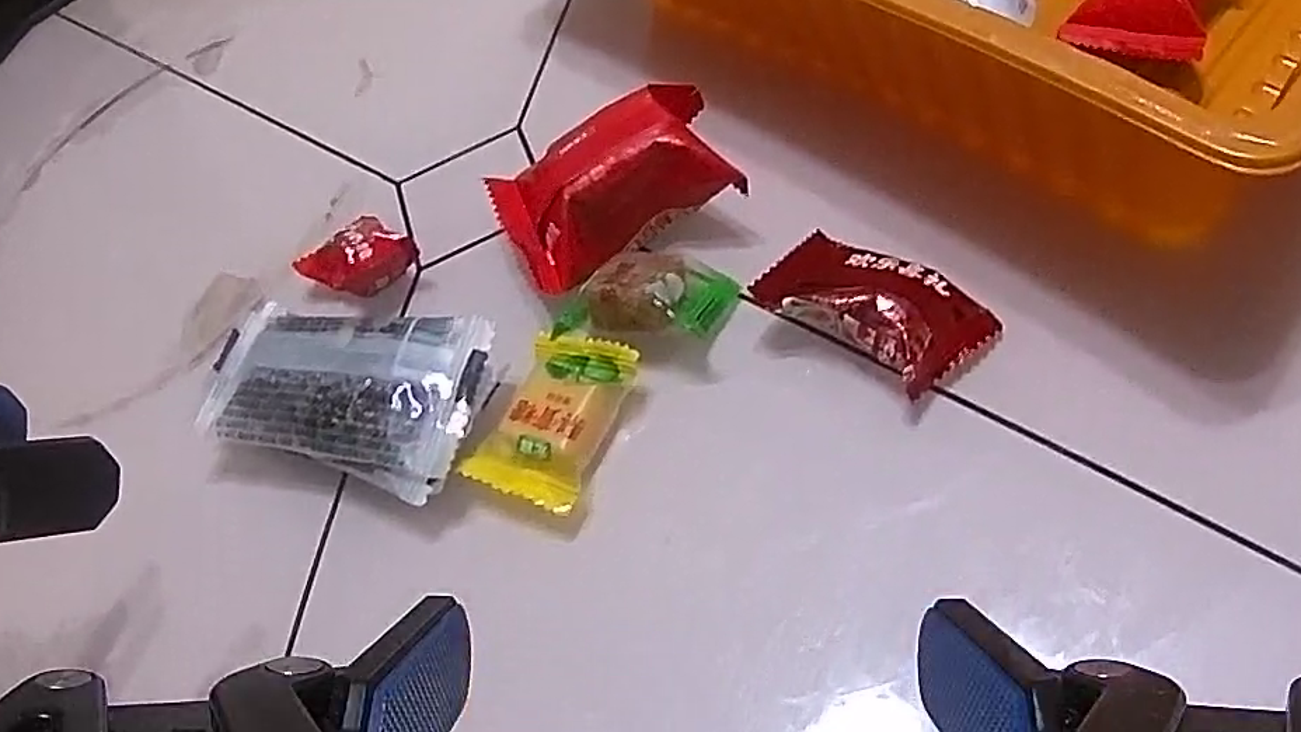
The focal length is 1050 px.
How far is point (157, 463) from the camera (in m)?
0.293
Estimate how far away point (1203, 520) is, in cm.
21.2
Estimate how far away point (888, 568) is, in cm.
22.4
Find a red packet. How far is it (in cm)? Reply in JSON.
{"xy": [630, 166], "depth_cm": 27.2}
